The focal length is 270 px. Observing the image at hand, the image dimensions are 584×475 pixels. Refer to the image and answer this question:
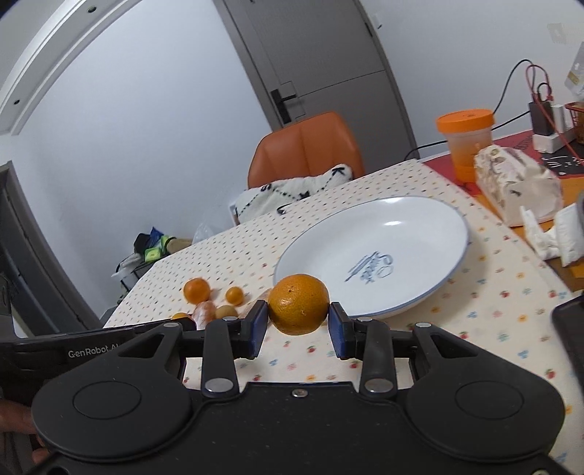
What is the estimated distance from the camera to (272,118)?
1617mm

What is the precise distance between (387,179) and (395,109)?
4.531 ft

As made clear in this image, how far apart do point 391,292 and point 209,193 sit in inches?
70.45

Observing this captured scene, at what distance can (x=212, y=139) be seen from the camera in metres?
1.673

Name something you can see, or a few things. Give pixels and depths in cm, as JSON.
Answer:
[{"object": "larger orange", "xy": [298, 304], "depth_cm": 13.6}]

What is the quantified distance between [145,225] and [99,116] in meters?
0.983

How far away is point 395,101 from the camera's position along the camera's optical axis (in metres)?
1.555

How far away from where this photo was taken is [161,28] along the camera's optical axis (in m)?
1.278

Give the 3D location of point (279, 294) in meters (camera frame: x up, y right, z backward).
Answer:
(-0.028, -0.011, -0.142)

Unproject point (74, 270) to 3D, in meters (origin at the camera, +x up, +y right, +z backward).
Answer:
(-0.300, -2.352, -2.109)

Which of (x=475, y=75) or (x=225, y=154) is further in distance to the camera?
(x=225, y=154)

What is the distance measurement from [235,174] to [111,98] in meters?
1.198

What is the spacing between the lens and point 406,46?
1.101 m

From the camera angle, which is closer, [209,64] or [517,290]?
[517,290]

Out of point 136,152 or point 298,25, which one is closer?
point 298,25

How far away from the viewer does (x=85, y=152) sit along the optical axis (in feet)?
5.343

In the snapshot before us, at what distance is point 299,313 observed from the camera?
0.135 meters

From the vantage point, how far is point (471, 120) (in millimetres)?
312
